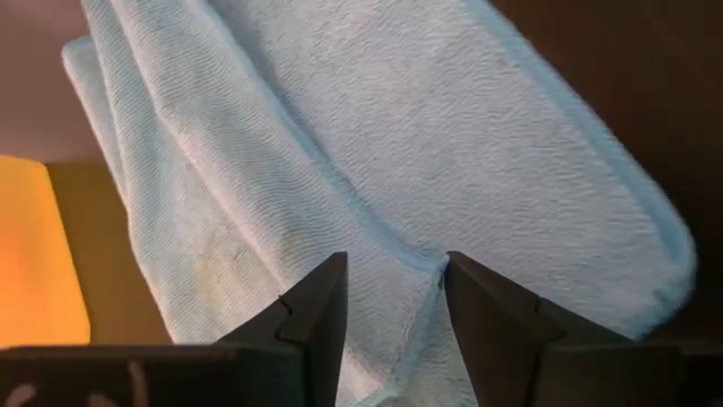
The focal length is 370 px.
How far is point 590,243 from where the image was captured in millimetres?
106

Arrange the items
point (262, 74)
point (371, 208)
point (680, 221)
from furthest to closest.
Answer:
point (262, 74)
point (371, 208)
point (680, 221)

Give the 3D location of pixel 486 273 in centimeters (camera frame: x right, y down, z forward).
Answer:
(3.0, 1.6, 8.9)

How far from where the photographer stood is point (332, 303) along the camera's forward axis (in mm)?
78

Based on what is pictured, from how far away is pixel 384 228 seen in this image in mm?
139

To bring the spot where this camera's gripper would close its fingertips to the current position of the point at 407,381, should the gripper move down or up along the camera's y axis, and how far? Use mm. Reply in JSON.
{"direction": "down", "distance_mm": 44}

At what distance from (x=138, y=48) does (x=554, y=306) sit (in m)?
0.219

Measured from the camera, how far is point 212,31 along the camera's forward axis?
0.172 metres

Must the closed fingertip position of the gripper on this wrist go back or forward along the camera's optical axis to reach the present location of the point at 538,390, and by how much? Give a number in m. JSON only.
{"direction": "back", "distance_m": 0.049}

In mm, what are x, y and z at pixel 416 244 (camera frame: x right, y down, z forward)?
(19, 14, 135)

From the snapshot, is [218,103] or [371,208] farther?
[218,103]

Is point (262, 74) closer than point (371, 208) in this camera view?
No

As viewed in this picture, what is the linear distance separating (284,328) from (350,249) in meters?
0.079

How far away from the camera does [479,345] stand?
82 mm

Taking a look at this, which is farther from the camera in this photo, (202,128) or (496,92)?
(202,128)

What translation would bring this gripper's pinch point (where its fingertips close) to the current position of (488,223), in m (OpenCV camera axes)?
(0.031, -0.014, 0.012)

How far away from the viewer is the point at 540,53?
4.82 inches

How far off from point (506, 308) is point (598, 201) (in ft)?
0.188

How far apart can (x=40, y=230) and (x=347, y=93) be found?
0.962 ft

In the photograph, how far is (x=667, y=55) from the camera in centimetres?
10.6

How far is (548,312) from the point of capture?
6.8cm

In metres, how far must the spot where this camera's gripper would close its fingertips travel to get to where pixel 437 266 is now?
0.025

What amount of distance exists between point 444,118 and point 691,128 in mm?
71

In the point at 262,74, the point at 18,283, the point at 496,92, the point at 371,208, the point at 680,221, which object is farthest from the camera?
the point at 18,283

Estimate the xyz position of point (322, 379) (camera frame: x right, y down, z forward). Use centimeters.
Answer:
(-0.8, 3.4, 7.2)

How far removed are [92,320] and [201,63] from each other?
0.739 feet

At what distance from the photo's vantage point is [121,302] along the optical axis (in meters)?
0.255
